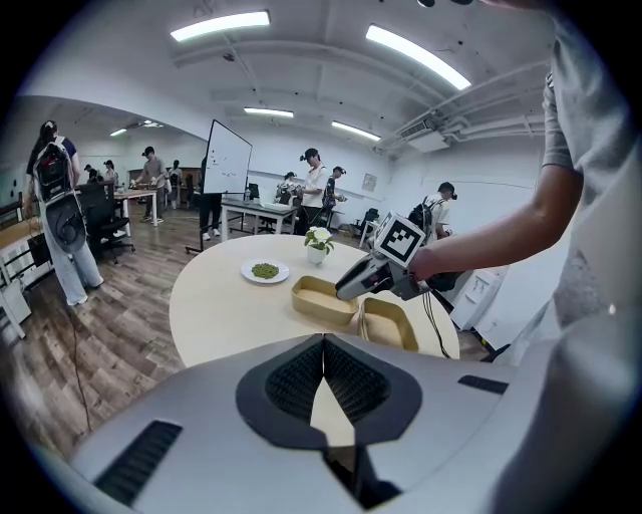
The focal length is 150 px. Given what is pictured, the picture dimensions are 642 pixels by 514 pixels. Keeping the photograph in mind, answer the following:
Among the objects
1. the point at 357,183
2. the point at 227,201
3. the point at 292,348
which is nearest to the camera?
the point at 292,348

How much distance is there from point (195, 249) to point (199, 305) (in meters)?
2.150

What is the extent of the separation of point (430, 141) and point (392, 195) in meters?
2.074

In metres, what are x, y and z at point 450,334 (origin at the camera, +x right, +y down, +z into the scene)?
(0.411, 0.239, 0.361)

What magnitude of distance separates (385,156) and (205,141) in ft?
18.340

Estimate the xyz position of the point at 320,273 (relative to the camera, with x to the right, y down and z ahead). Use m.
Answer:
(0.001, 0.055, 0.566)

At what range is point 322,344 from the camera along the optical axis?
98mm

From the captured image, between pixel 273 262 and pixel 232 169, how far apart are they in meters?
2.305

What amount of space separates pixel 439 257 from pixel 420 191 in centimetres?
402.6

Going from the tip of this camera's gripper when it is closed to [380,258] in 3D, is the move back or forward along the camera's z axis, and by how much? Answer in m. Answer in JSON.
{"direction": "forward", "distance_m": 0.155}

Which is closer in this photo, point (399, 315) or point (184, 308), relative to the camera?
point (184, 308)

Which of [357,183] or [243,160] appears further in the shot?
[357,183]

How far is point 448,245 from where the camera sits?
0.770 ft

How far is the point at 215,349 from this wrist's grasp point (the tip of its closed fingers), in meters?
0.235

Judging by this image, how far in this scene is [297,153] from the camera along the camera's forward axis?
154.55 inches

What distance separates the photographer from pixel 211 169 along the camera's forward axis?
149.0 cm

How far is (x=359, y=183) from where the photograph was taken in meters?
4.462

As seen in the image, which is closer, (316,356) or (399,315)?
(316,356)

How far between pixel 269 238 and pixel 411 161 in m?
4.752

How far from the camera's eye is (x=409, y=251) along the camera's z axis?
0.746 ft

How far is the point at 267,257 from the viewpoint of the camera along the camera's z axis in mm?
587

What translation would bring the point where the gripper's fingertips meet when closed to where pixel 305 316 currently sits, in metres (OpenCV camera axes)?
(-0.042, 0.083, 0.234)

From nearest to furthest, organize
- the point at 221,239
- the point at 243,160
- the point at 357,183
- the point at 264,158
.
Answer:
the point at 243,160 → the point at 221,239 → the point at 264,158 → the point at 357,183

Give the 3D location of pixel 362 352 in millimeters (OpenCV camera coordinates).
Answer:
(24, 53, 77)

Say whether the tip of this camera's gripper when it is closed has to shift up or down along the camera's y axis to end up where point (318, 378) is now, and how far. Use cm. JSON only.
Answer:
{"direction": "down", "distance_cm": 3.6}

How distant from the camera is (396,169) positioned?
4.187 m

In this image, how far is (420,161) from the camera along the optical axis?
314.0cm
